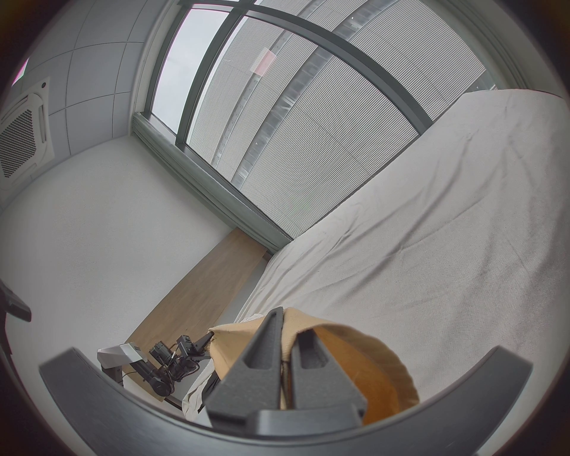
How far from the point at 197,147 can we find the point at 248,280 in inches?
56.87

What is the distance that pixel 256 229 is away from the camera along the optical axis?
1413 mm

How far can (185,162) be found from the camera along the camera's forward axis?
4.126ft

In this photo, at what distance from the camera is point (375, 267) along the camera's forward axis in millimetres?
352

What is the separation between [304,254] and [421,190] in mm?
648

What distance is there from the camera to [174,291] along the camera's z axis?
0.891 metres

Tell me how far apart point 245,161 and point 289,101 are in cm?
61.5

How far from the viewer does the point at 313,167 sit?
1082 millimetres

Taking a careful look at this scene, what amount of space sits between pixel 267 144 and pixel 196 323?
4.609 ft

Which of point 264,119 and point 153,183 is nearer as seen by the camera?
point 264,119

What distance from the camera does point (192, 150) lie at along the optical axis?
1.416 metres

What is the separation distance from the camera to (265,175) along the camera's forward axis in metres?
1.268

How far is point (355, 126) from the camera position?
2.733ft

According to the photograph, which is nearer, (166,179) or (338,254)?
(338,254)

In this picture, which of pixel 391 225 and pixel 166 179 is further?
pixel 166 179

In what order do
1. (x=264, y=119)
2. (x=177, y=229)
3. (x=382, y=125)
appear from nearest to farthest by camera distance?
(x=382, y=125)
(x=264, y=119)
(x=177, y=229)

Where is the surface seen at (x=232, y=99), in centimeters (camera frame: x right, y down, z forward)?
(-42.4, -106.0, 99.1)

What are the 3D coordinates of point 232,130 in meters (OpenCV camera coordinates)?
(-0.442, -0.844, 1.145)

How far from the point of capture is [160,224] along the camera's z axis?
1123 mm

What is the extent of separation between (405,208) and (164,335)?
4.525ft

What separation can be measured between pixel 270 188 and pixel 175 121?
4.641ft

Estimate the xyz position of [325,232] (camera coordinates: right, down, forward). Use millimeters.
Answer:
(229, 23, 850)

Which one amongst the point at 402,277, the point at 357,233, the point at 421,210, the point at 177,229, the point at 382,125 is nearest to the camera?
the point at 402,277
